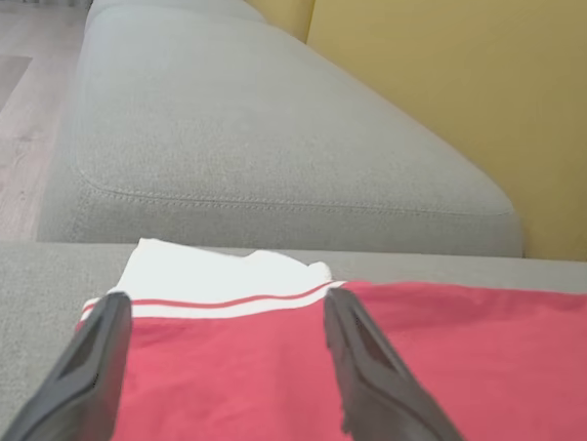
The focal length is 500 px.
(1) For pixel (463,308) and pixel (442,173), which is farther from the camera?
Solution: pixel (442,173)
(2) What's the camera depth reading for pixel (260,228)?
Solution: 51.0 centimetres
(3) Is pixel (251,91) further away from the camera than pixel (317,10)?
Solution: no
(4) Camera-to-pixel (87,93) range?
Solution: 67.9 centimetres
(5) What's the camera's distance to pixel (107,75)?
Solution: 73.8 centimetres
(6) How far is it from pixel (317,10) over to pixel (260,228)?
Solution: 113.1 centimetres
